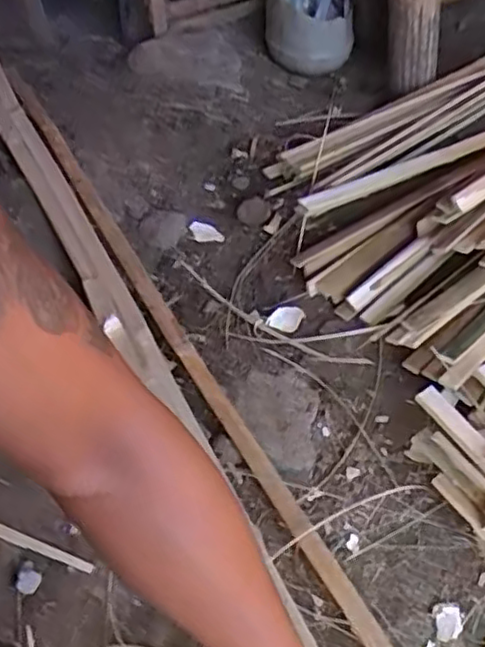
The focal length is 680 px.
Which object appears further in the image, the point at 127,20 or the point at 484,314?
the point at 127,20

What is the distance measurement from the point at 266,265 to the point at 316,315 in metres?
0.115

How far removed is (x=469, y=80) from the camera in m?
1.120

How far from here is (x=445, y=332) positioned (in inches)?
32.17

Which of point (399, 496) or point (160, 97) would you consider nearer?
point (399, 496)

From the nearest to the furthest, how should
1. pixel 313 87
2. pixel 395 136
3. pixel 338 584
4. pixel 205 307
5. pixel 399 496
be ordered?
pixel 338 584 → pixel 399 496 → pixel 205 307 → pixel 395 136 → pixel 313 87

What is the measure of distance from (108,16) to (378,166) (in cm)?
79.2

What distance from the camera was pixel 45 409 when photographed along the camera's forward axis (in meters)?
0.303

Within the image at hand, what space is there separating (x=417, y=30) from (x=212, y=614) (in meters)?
0.988

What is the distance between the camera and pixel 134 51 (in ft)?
4.181

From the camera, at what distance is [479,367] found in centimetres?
72.0

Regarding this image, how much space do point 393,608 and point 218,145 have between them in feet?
2.519

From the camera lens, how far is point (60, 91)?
1.230 metres

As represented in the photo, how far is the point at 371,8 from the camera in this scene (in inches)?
45.45

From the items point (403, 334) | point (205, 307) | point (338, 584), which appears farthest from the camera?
point (205, 307)

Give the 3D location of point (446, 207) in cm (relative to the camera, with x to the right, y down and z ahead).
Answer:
(25.9, -14.6, 86.0)

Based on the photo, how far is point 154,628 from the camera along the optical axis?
2.101ft

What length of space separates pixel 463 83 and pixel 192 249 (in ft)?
1.729

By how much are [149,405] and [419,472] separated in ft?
1.523

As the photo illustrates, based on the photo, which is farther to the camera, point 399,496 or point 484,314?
point 484,314

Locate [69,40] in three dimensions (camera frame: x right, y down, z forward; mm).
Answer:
(-326, -534, 1378)

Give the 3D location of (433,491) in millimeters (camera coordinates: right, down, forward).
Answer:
(206, 181, 706)

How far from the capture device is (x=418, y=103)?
107.7cm
